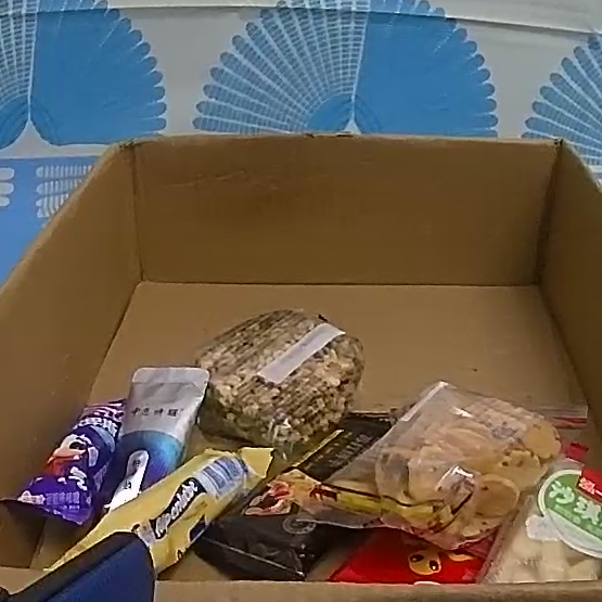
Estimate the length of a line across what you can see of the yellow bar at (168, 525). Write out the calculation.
Physical size: about 3.0 cm
Endpoints: (146, 490), (186, 552)
Size in pixels = sqrt((186 - 146)^2 + (552 - 490)^2) = 74 px
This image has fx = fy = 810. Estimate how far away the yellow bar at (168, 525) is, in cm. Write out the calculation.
Depth = focal length * physical size / size in pixels = 810 * 3.0 / 74 = 32.8 cm
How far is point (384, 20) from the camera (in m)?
0.689
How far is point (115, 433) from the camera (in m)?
0.365
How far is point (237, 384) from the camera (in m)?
0.393
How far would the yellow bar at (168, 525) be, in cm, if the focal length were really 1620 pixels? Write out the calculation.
Depth = focal length * physical size / size in pixels = 1620 * 3.0 / 74 = 65.7 cm
